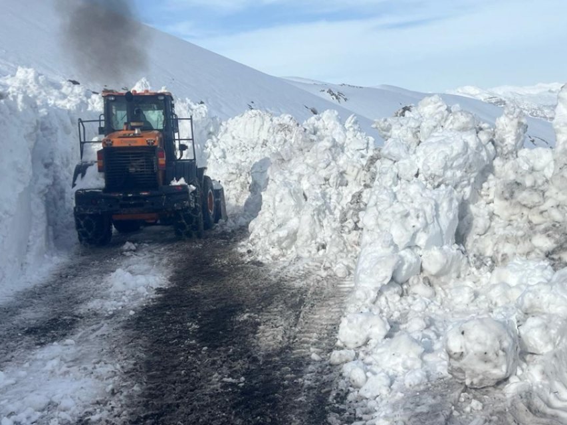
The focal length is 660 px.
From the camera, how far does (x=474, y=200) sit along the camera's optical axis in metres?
9.24

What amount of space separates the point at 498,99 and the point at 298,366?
39135mm

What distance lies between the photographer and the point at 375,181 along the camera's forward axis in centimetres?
1030

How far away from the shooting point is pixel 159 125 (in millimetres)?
13035

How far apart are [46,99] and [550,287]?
1323cm

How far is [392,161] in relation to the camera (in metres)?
9.91

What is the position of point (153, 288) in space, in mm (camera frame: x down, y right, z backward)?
(1061, -1814, -9225)

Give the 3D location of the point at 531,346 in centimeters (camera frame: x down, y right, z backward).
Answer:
(119, 219, -574)

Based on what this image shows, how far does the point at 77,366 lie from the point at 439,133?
19.3ft

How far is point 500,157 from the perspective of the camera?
9.55 meters

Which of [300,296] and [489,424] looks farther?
[300,296]

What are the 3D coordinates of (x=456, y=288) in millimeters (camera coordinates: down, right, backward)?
(907, 2068, -7780)

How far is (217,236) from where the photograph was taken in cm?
1278

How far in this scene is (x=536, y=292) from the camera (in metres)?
6.05

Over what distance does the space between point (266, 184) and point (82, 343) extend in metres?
7.86

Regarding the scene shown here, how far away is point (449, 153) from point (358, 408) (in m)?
4.56

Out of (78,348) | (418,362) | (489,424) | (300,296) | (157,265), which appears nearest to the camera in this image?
(489,424)

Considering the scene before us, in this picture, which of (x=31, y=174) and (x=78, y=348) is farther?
(x=31, y=174)

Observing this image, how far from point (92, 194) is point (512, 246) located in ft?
23.3

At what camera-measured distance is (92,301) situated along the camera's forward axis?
8.71 metres

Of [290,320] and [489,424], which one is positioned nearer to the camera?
[489,424]

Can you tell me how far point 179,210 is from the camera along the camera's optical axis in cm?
1182

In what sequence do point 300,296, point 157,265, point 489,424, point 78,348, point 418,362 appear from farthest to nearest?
1. point 157,265
2. point 300,296
3. point 78,348
4. point 418,362
5. point 489,424
